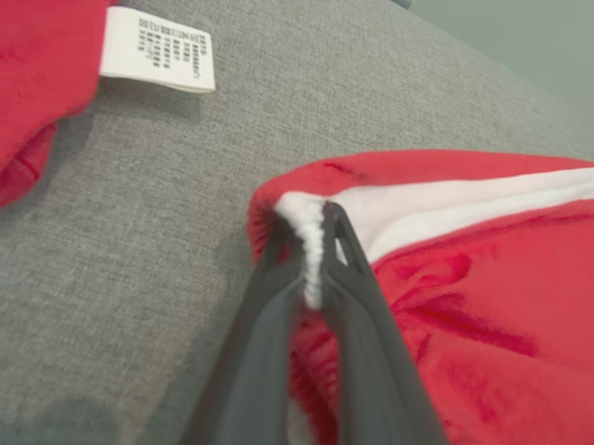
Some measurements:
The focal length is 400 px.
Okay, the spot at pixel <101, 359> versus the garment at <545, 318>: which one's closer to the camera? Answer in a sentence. Between the spot at pixel <101, 359> and the garment at <545, 318>, the lens is nearest to the spot at pixel <101, 359>.
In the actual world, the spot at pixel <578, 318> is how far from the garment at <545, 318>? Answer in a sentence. The distance from the spot at pixel <578, 318> to the garment at <545, 318> is 0.023 m.
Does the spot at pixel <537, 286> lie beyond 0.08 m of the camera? Yep
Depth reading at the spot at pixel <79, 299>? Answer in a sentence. Along the camera's viewing axis, the spot at pixel <79, 299> is 0.096 m out.
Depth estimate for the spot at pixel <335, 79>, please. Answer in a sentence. The camera sees the spot at pixel <335, 79> at a depth of 0.172 m.
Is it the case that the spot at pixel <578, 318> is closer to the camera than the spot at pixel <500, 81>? Yep
